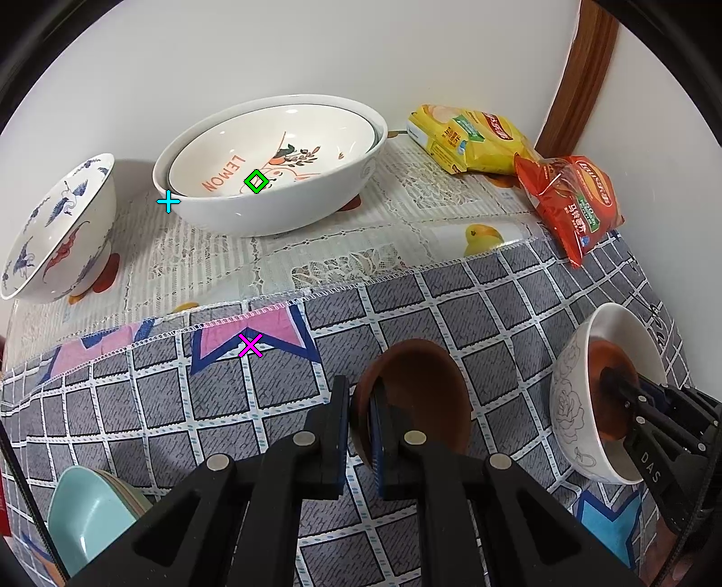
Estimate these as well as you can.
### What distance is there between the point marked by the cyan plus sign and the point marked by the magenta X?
11.4 cm.

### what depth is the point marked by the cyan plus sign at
14.3 cm.

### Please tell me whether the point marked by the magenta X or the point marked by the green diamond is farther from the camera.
The point marked by the green diamond.

